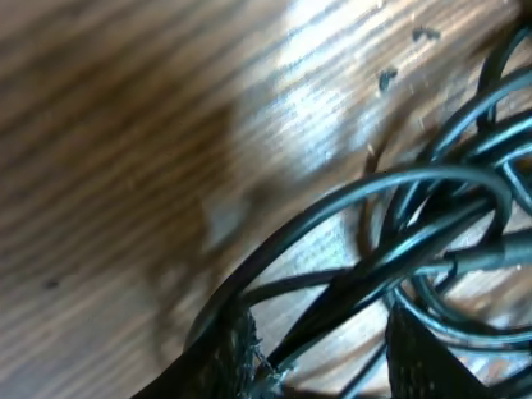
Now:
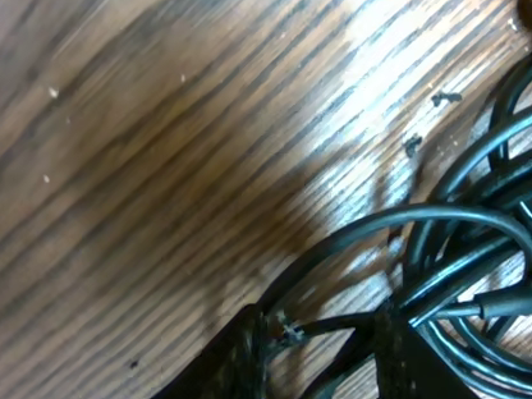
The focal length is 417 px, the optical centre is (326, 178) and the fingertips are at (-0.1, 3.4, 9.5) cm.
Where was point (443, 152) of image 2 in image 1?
[414, 91]
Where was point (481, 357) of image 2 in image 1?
[429, 312]
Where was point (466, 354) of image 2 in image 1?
[420, 311]
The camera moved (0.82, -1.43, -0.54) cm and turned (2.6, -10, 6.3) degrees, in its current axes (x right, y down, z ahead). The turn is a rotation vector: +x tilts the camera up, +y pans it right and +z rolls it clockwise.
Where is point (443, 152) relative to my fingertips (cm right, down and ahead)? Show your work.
Same point in image 1: (414, 91)
Lens distortion: small
Without the rotation = (414, 91) rotated by (-2.6, 10, -6.3) degrees = (483, 93)
Shift in y = 93 - 152 = -59 px
Pixels from centre = 93 - 178 = -85 px
Depth = (focal length * move down - pixels from centre * move ahead) / shift = (417 * (-1.43) - (-85) * (-0.54)) / (-59) = (-596.31 - 45.9) / (-59) = -642.21 / (-59) = 10.9 cm
Right of the camera = (x - centre x) * depth / focal length = (443 - 326) * 10.9 / 417 = 3.1 cm
Down from the camera = (y - centre y) * depth / focal length = (152 - 178) * 10.9 / 417 = -0.7 cm
From the fingertips = (right, down, depth) - fingertips = (3.1, -0.7, 10.9) - (-0.1, 3.4, 9.5) = (3.2, -4.1, 1.4) cm
Between the fingers? no
